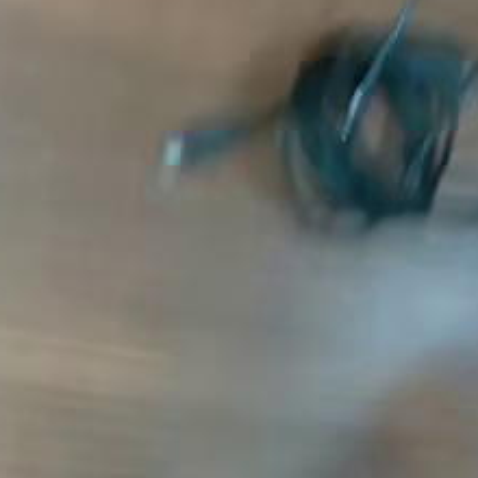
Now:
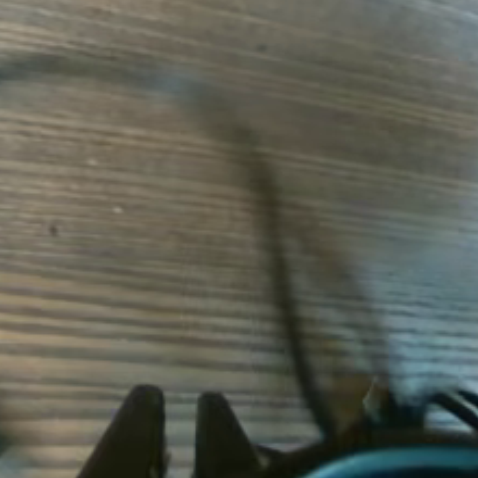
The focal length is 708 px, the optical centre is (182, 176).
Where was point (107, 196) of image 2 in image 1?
[290, 309]
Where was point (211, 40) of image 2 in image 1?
[336, 219]
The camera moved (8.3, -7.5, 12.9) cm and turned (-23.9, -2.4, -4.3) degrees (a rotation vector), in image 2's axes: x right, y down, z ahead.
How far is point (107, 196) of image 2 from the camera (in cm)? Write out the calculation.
In image 1: (290, 309)
Lens distortion: small
With the camera's turn undone = (290, 309) rotated by (23.9, 2.4, 4.3) degrees = (323, 18)
Shift in x = 323 − 107 = 216 px
Pixels from centre = 323 − 182 = 141 px
Depth = (focal length × move right − pixels from centre × move ahead) / shift = (708 × 8.3 − 141 × 12.9) / 216 = (5876.4 − 1818.9) / 216 = 4057.5 / 216 = 18.8 cm
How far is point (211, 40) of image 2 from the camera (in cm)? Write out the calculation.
In image 1: (336, 219)
Lens distortion: small
With the camera's turn undone = (336, 219) rotated by (23.9, 2.4, 4.3) degrees = (386, -75)
Shift in x = 386 − 211 = 175 px
Pixels from centre = 386 − 182 = 204 px
Depth = (focal length × move right − pixels from centre × move ahead) / shift = (708 × 8.3 − 204 × 12.9) / 175 = (5876.4 − 2631.6) / 175 = 3244.8 / 175 = 18.5 cm
